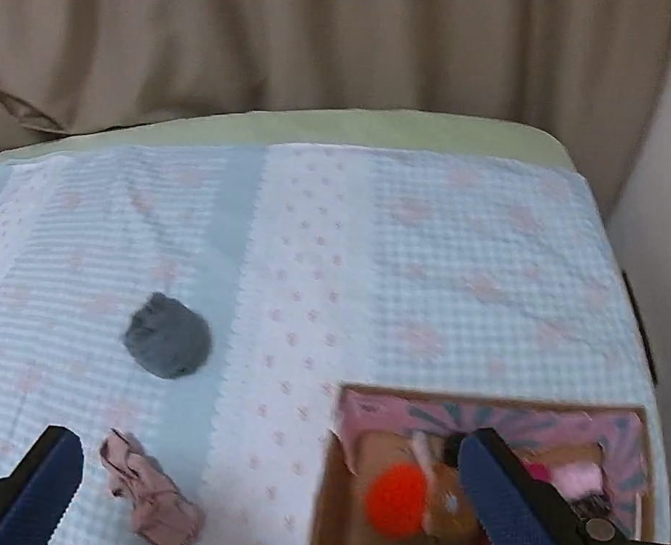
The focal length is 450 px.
1. Which is further off, the spot at pixel 310,98 or the spot at pixel 276,149?
spot at pixel 310,98
2. Which sits in front relative to the camera, the spot at pixel 244,140 or the spot at pixel 360,207?
spot at pixel 360,207
3. Is the spot at pixel 81,20 less than 50 inches out from the lens? Yes or no?
Yes.
4. what is distance of the spot at pixel 379,259 to the camera
Use inches. Round it. Leave out the unit.
23
